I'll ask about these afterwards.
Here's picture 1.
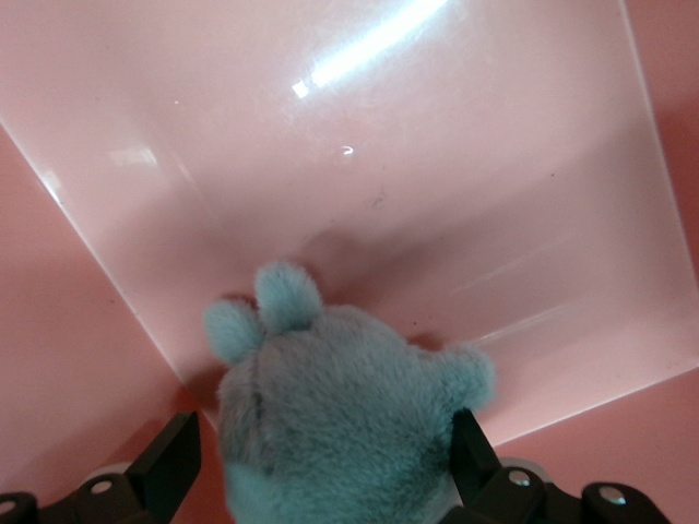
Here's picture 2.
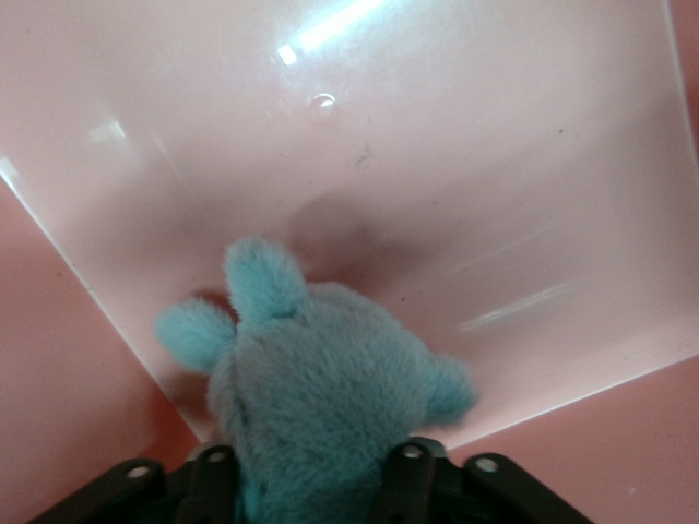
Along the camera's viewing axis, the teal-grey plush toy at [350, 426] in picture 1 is 130 millimeters out.
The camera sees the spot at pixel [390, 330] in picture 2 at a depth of 128 millimeters.
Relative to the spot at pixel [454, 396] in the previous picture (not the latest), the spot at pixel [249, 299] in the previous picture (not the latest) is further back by 37 millimeters.
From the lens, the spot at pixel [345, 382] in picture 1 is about 135 millimeters away.
